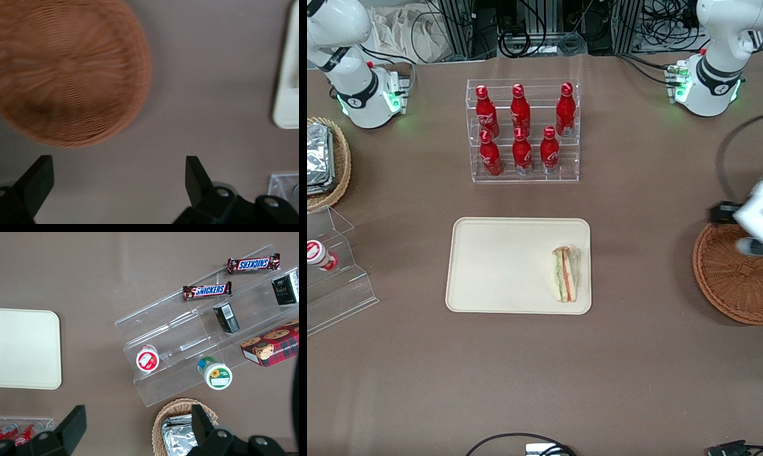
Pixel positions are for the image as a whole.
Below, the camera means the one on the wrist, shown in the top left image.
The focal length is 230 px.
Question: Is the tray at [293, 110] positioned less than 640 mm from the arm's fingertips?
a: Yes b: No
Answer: a

